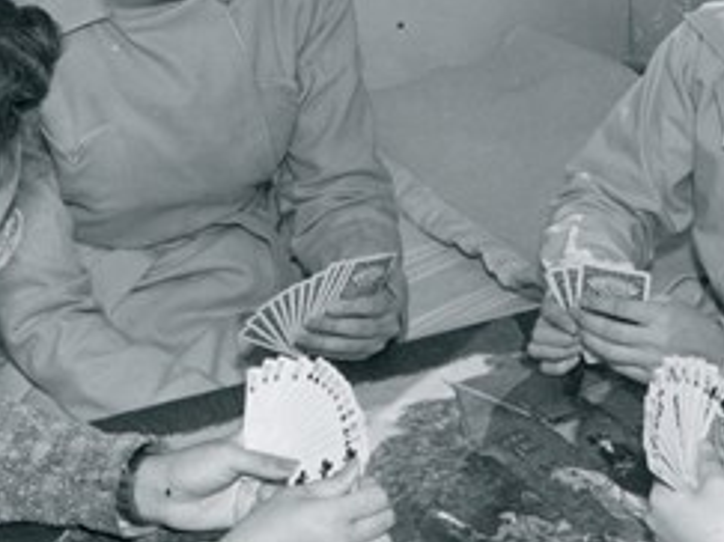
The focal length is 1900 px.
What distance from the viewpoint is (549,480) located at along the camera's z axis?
7.08 feet

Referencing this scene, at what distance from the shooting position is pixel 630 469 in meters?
2.18

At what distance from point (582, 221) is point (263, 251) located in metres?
0.63

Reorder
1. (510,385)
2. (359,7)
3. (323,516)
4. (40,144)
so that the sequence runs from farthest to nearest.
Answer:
(359,7) → (40,144) → (510,385) → (323,516)

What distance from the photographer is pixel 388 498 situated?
207 centimetres

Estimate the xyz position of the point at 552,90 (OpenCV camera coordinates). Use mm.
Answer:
(431, -407, 4278)

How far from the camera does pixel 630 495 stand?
6.98 ft

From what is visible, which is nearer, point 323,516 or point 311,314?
point 323,516

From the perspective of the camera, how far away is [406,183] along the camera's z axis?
12.9 ft

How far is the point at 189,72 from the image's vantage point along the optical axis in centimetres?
308

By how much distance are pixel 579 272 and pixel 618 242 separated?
0.48 metres

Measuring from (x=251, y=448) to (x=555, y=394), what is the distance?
411mm

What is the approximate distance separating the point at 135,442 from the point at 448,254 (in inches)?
61.6

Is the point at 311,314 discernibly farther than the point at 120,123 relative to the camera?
No

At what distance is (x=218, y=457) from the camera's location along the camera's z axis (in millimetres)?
2114

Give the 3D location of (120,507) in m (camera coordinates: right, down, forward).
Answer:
(-0.26, 0.26, 2.12)

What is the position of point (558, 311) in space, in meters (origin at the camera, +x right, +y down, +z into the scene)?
(0.25, 0.05, 2.43)

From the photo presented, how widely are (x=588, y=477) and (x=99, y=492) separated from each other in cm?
54

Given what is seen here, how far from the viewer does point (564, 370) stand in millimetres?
2386

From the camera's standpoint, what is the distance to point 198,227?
10.6 feet

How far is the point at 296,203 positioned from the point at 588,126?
1.13m

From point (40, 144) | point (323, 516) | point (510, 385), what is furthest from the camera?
point (40, 144)

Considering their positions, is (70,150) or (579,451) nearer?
(579,451)
